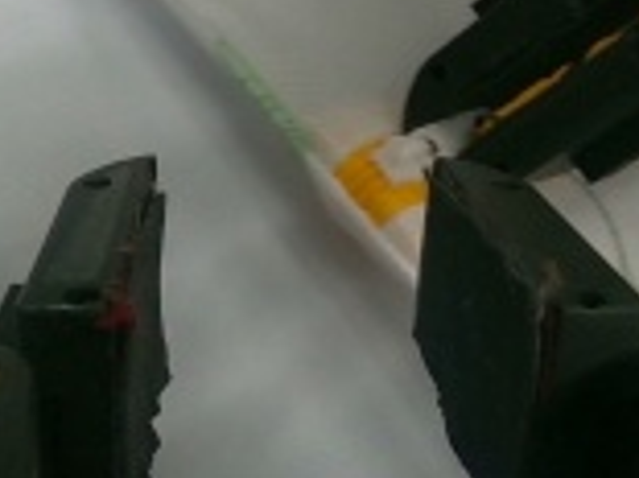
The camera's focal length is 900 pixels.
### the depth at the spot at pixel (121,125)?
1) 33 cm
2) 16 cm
2)

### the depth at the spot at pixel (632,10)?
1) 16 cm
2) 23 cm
1)

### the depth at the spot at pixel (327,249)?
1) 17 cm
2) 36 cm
1)

